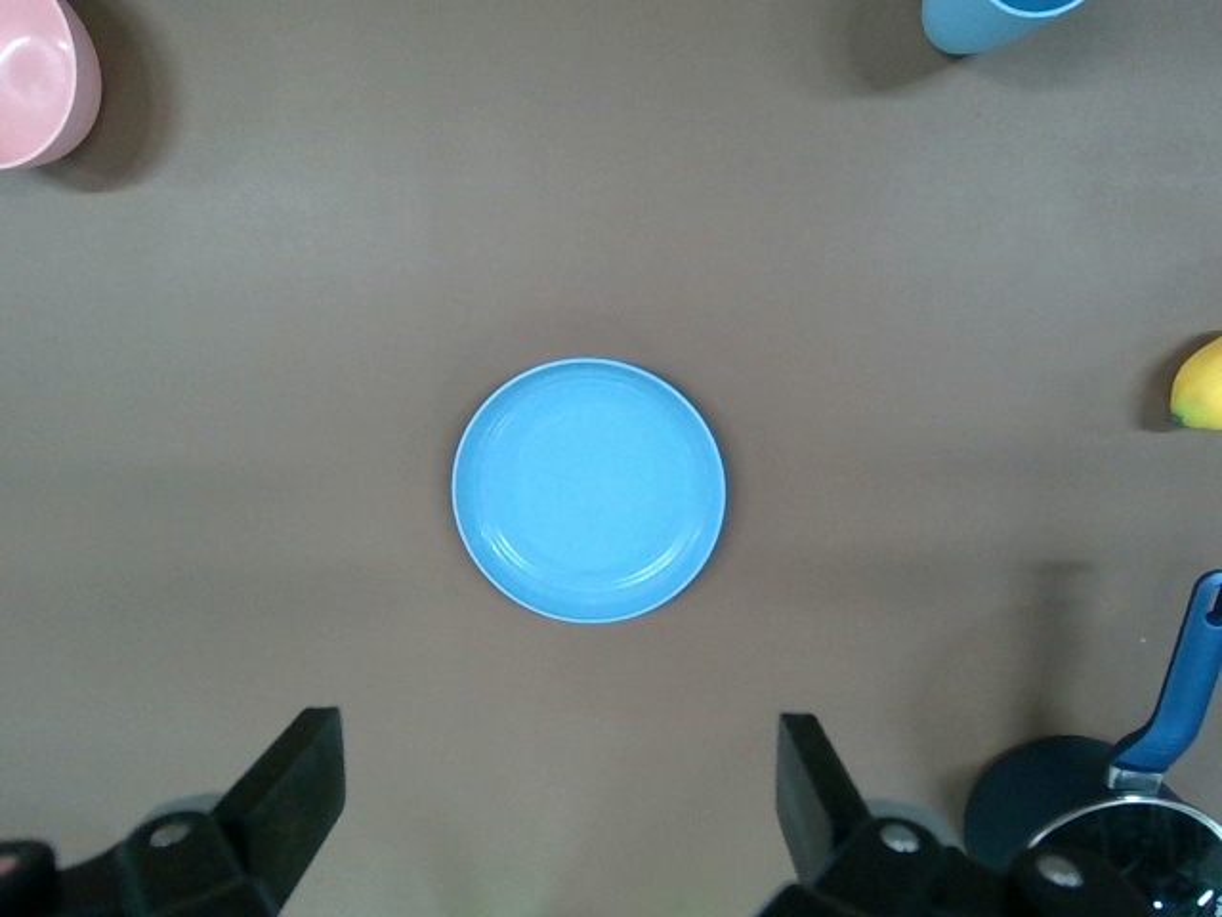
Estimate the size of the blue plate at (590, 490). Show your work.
Physical span ≈ 20.2 cm
Edge pixels: (451, 490), (726, 490)
Span in the image = 726 − 451 = 275 px
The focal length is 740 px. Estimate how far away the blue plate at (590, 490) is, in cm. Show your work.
Distance = focal length × physical span / span in the image = 740 × 20.2 / 275 = 54.4 cm
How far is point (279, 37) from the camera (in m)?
0.502
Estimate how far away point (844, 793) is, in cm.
11.6
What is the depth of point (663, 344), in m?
0.537
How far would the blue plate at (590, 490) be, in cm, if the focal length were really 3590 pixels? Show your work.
Distance = focal length × physical span / span in the image = 3590 × 20.2 / 275 = 263.7 cm
